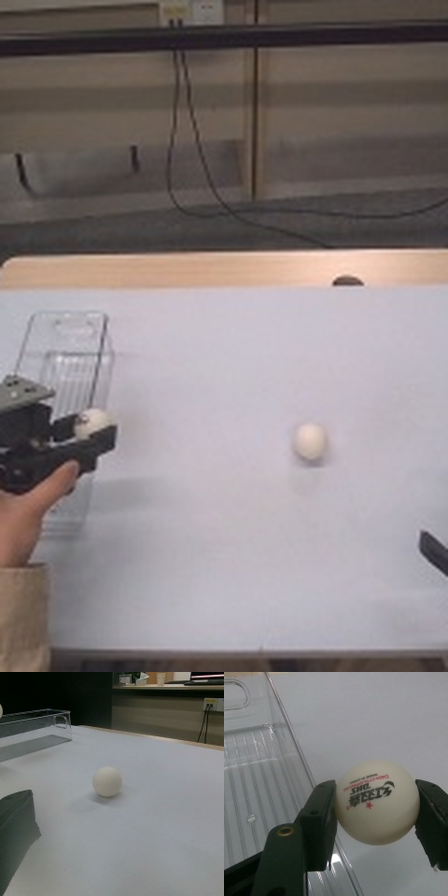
* **measured depth of the printed ball near 375,802:** 0.071 meters
* **larger camera distance the spot at pixel 398,721 or the bin near 228,793:** The spot at pixel 398,721
* **closer to camera (the spot at pixel 333,719 vs the spot at pixel 331,876):** The spot at pixel 331,876
* **more remote of the spot at pixel 357,815 and the spot at pixel 260,821:** The spot at pixel 260,821
